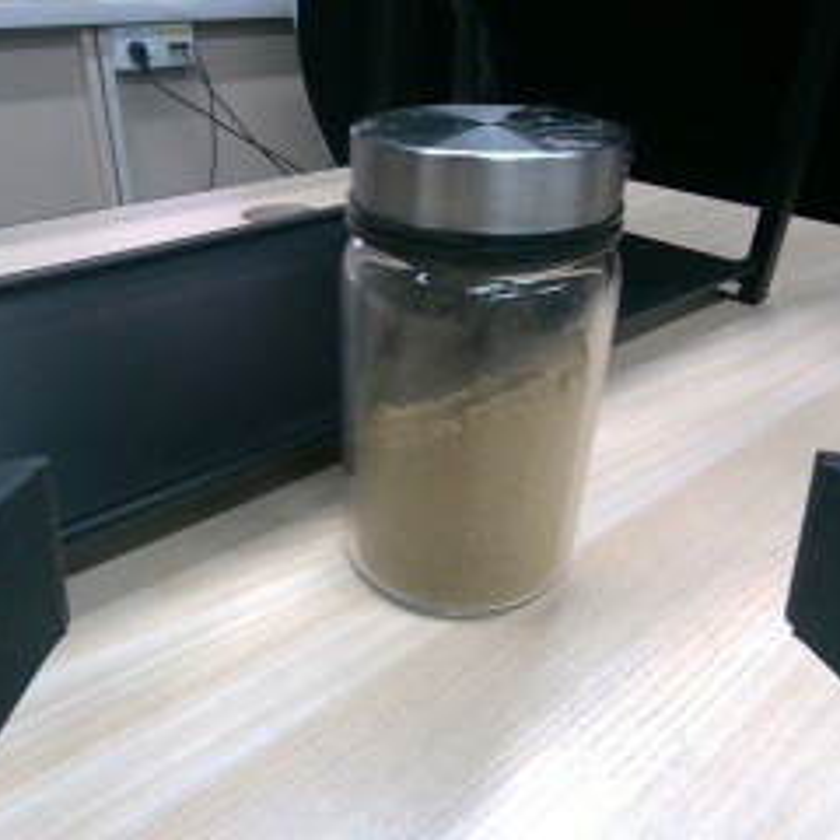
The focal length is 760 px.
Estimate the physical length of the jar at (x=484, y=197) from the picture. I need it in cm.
14.2 cm

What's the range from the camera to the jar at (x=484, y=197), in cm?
16.8 cm

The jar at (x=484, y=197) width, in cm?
6.8 cm

